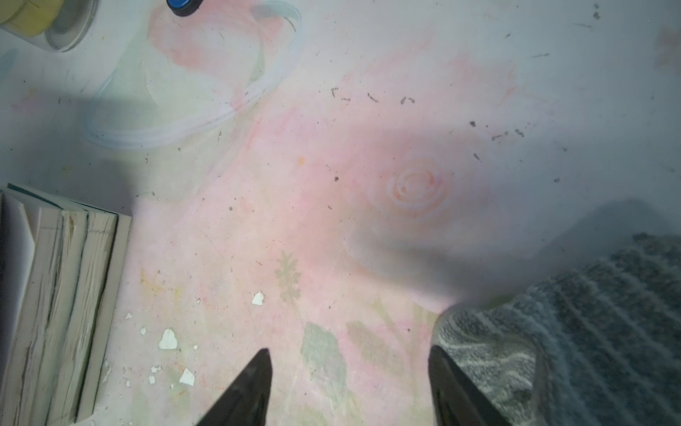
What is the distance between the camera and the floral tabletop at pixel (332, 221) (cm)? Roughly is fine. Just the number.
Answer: 17
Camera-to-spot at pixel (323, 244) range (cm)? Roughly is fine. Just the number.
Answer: 18
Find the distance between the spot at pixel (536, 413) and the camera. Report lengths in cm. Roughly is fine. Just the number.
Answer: 13
